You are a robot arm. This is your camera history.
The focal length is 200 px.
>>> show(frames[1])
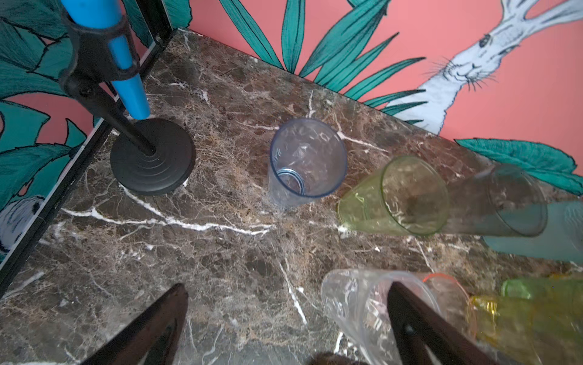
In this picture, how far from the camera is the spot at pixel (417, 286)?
0.193 m
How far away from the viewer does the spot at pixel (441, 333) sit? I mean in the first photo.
0.064 m
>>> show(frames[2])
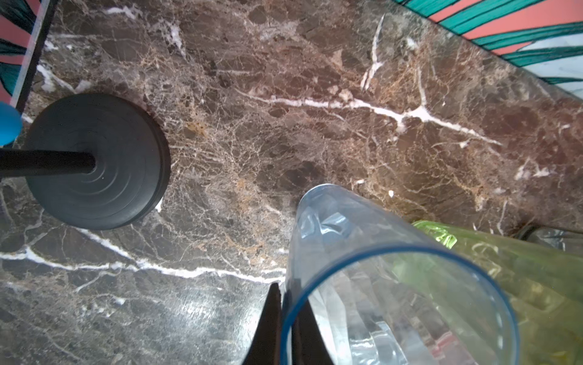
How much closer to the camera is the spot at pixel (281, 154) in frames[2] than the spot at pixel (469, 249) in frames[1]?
0.168 m
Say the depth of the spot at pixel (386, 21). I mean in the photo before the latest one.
0.298 m
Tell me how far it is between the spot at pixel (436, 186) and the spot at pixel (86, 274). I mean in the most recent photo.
0.365 m
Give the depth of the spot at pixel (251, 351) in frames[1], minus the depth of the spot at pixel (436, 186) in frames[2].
0.049 m
